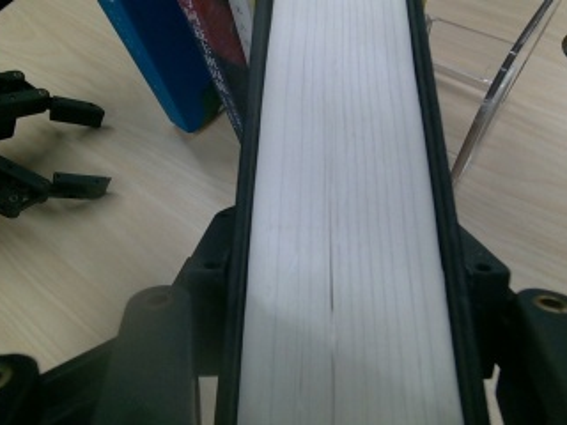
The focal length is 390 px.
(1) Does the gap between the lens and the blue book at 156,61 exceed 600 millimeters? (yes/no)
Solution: no
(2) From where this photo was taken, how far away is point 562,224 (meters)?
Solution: Close to 0.269 meters.
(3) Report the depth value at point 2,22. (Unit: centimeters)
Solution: Somewhere near 43.6 centimeters.
